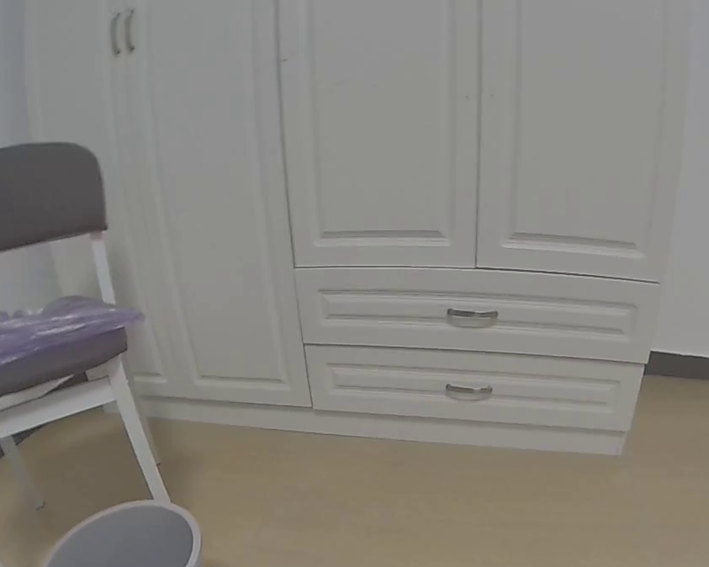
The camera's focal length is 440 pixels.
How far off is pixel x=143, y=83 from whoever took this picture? 101.3 centimeters.
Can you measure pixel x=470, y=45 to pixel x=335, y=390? 80.9 centimeters.
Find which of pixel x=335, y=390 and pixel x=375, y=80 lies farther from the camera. Pixel x=335, y=390.
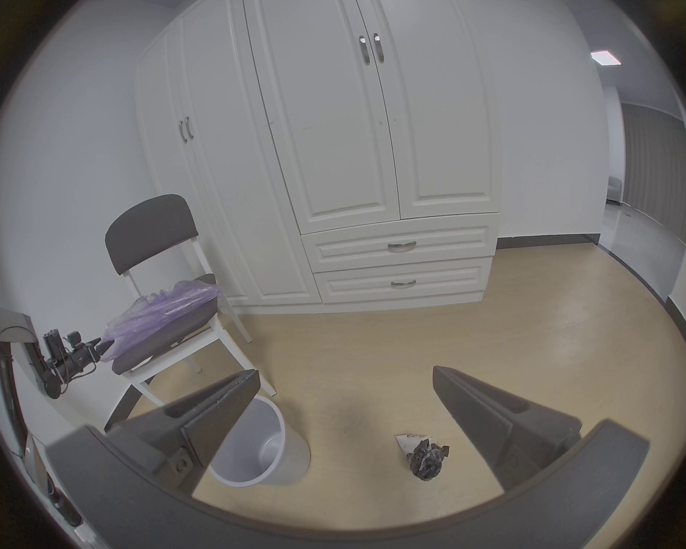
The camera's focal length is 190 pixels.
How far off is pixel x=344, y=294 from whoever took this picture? 89.6 centimeters.
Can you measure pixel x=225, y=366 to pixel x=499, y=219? 136.5 centimeters.
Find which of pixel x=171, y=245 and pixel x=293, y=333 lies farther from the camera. Pixel x=293, y=333.
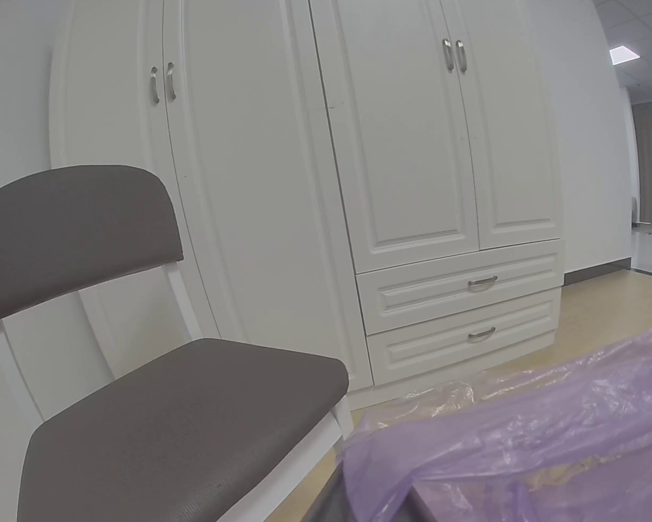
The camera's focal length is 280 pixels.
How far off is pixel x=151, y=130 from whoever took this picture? 64.7 centimeters.
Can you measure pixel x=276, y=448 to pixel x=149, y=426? 15.1 centimeters.
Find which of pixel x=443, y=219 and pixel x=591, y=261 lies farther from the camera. Pixel x=591, y=261.
